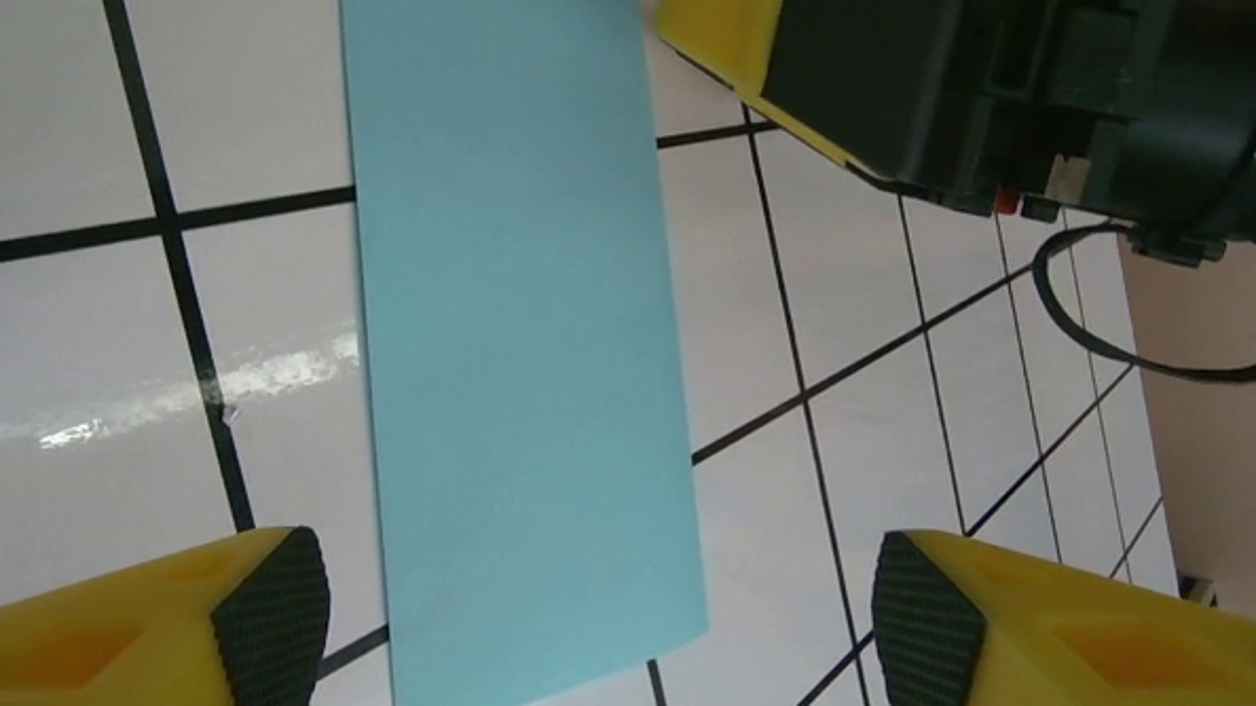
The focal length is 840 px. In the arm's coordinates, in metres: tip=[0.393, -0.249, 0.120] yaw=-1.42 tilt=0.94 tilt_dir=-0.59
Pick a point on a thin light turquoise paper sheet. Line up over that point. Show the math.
Thin light turquoise paper sheet: at (523, 364)
Spot straight below the gripper: (241, 497)
Error right in the image ≈ 0.072 m
Error up in the image ≈ 0.030 m
Image right, in the arm's axes = (cos(yaw), sin(yaw)) = (cos(-1.42), sin(-1.42)) = (0.150, -0.989)
Image up, in the arm's axes = (-sin(yaw), cos(yaw)) = (0.989, 0.150)
Move = error right × image right + error up × image up = 0.072 × (0.150, -0.989) + 0.030 × (0.989, 0.150) = (0.040, -0.067) m
Goal = tip + move = (0.393, -0.249) + (0.040, -0.067) = (0.433, -0.316) m
Length of the move = √(0.040² + (-0.067)²) = 0.078 m
Lined up to begin with (within 0.02 m)? 0.078 ≥ 0.02, so no
